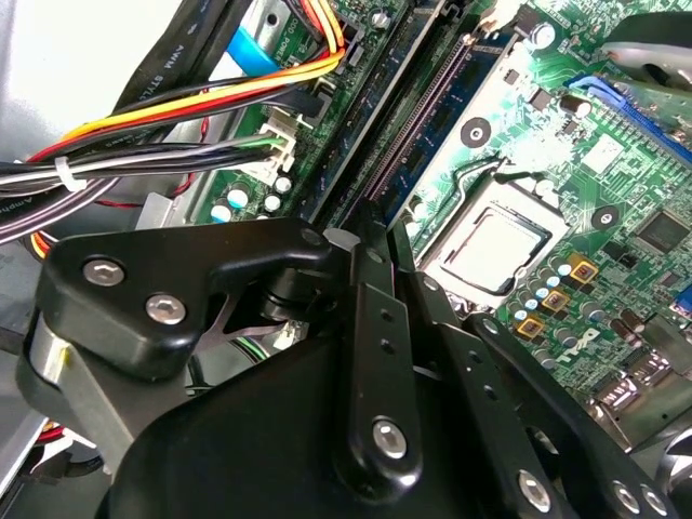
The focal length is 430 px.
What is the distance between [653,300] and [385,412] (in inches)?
8.15

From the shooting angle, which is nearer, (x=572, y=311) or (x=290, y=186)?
(x=290, y=186)

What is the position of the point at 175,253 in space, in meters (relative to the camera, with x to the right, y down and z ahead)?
(-0.034, 0.000, 0.087)

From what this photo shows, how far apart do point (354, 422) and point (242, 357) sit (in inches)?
6.72

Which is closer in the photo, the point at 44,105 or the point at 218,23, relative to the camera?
the point at 218,23

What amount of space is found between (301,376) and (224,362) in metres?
0.164

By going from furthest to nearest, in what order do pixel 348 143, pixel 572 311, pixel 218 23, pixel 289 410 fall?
pixel 572 311 > pixel 348 143 > pixel 218 23 > pixel 289 410

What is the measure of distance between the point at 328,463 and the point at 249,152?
0.310ft

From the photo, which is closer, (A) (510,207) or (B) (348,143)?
(B) (348,143)

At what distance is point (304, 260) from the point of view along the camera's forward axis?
11.0 centimetres

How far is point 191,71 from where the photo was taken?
106 mm

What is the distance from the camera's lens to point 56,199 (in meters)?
0.116

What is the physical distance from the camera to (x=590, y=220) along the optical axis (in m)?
0.189

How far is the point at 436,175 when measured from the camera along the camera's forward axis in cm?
17.3

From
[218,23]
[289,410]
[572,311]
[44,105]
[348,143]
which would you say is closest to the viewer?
[289,410]

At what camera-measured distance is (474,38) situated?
143mm

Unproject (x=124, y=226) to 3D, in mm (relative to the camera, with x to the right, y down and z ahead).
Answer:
(-99, -13, 191)

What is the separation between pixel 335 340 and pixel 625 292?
183mm

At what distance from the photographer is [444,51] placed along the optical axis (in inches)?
5.81

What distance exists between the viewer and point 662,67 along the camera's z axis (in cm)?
11.7

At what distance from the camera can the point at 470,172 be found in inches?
6.78

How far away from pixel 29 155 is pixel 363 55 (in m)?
0.148

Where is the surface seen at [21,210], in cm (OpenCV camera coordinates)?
(-8.6, -1.2, 11.3)
